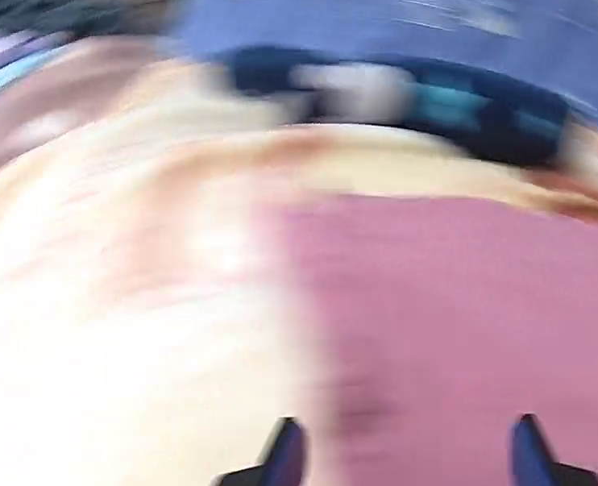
Depth of the pink garment at (546, 359) from the viewer?
Estimated at 0.22 m.
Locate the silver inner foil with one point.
This photo doesn't show any silver inner foil.
distance from camera to the spot at (322, 466)?
It's roughly 0.17 m from the lens.
Is the cream blanket at (14, 424) less than 0.08 m away from where the picture was taken?
Nope
How much distance separates the camera from the spot at (118, 230)?
Somewhere near 0.31 m.
